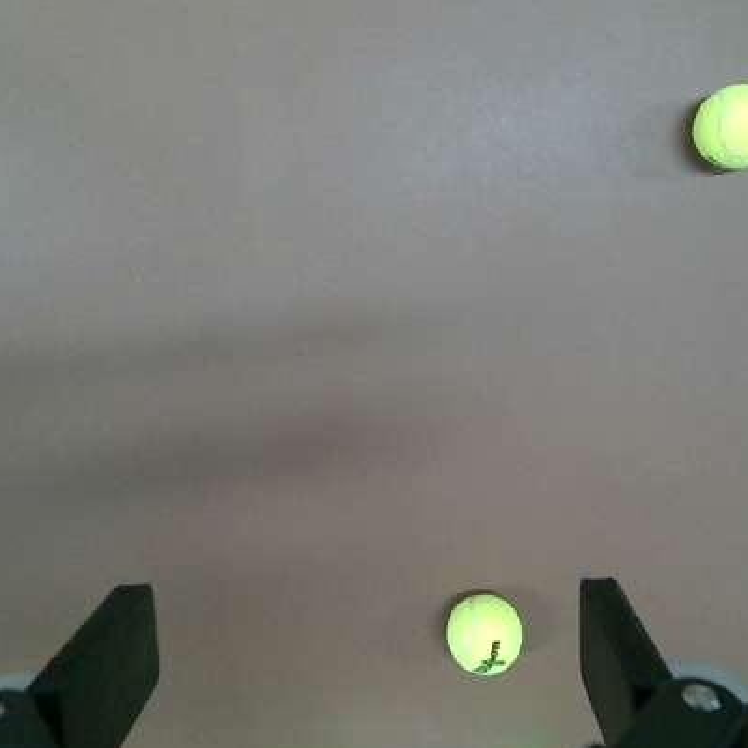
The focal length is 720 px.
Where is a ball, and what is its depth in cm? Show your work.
Pixel: (737, 120)
Endpoints: (737, 84), (737, 168)
Span in the image = 168 - 84 = 84 px
Actual span ~ 6.5 cm
Distance = focal length * actual span / span in the image = 720 * 6.5 / 84 = 55.7 cm
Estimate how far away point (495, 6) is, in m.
0.598
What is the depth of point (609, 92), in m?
0.611
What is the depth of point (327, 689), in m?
0.702
